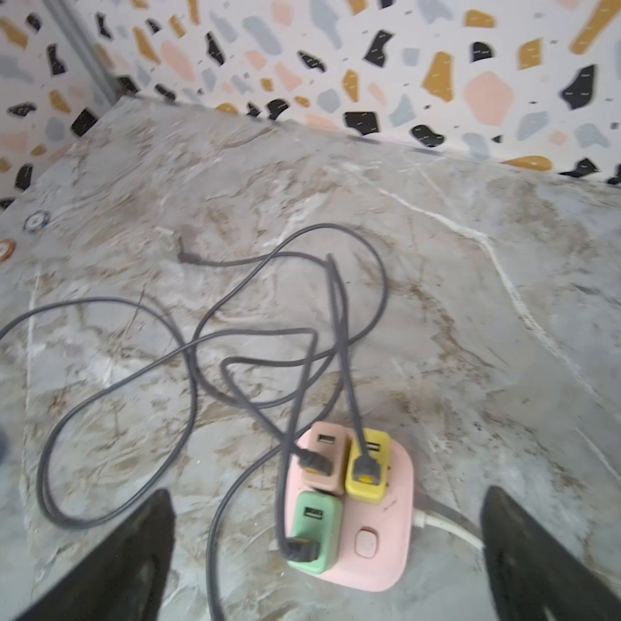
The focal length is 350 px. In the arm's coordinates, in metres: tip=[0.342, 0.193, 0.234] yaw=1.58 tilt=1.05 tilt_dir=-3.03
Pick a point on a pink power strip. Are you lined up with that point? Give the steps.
Pink power strip: at (375, 529)
Where the gripper would land, going straight down: (371, 534)
Gap right in the picture ≈ 0.003 m
Gap up in the picture ≈ 0.003 m
Picture right, in the arm's axes = (cos(yaw), sin(yaw)) = (cos(1.58), sin(1.58)) = (-0.009, 1.000)
Picture up, in the arm's axes = (-sin(yaw), cos(yaw)) = (-1.000, -0.009)
Move = gap right × picture right + gap up × picture up = 0.003 × (-0.009, 1.000) + 0.003 × (-1.000, -0.009) = (-0.003, 0.003) m
Goal = tip + move = (0.342, 0.193) + (-0.003, 0.003) = (0.339, 0.196) m
Length of the move = √((-0.003)² + 0.003²) = 0.004 m
Lined up (within 0.02 m)? 0.004 < 0.02, so yes
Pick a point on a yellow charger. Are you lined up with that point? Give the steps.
Yellow charger: at (365, 490)
Where the gripper would land, going straight down: (371, 534)
Gap right in the picture ≈ 0.000 m
Gap up in the picture ≈ 0.021 m
Picture right, in the arm's axes = (cos(yaw), sin(yaw)) = (cos(1.58), sin(1.58)) = (-0.009, 1.000)
Picture up, in the arm's axes = (-sin(yaw), cos(yaw)) = (-1.000, -0.009)
Move = gap right × picture right + gap up × picture up = 0.000 × (-0.009, 1.000) + 0.021 × (-1.000, -0.009) = (-0.021, 0.000) m
Goal = tip + move = (0.342, 0.193) + (-0.021, 0.000) = (0.321, 0.193) m
Length of the move = √((-0.021)² + 0.000²) = 0.021 m
Lined up (within 0.02 m)? 0.021 ≥ 0.02, so no
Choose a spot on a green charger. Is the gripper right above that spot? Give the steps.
Green charger: at (317, 520)
Where the gripper would land, going straight down: (371, 534)
Gap right in the picture ≈ -0.031 m
Gap up in the picture ≈ 0.005 m
Picture right, in the arm's axes = (cos(yaw), sin(yaw)) = (cos(1.58), sin(1.58)) = (-0.009, 1.000)
Picture up, in the arm's axes = (-sin(yaw), cos(yaw)) = (-1.000, -0.009)
Move = gap right × picture right + gap up × picture up = -0.031 × (-0.009, 1.000) + 0.005 × (-1.000, -0.009) = (-0.005, -0.031) m
Goal = tip + move = (0.342, 0.193) + (-0.005, -0.031) = (0.337, 0.162) m
Length of the move = √((-0.005)² + (-0.031)²) = 0.031 m
Lined up (within 0.02 m)? 0.031 ≥ 0.02, so no
